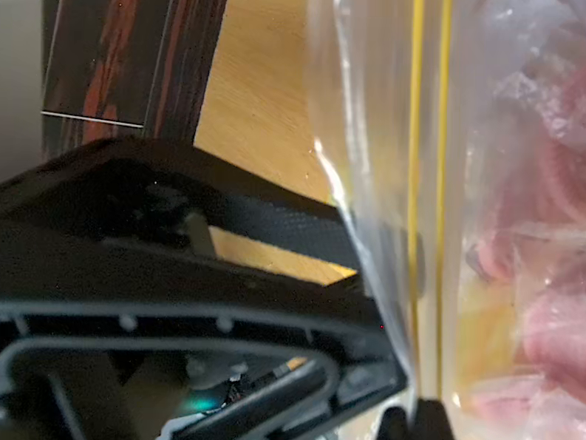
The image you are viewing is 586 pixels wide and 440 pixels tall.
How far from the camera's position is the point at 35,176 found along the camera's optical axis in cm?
11.9

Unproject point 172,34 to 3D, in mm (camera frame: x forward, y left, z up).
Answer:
(685, 154, 234)

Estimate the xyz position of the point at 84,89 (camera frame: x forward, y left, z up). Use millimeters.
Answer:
(675, 251, 158)

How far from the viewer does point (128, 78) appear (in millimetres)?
688

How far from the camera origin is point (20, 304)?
92mm

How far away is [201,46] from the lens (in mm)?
706

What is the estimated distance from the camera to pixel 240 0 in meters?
0.573

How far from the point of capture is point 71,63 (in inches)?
25.84

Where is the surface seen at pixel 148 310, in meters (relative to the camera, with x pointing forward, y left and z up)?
(0.095, 0.023, -0.014)

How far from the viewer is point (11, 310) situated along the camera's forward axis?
93 mm

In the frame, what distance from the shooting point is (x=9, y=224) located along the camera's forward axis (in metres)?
0.102

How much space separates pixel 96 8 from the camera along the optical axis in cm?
64.0
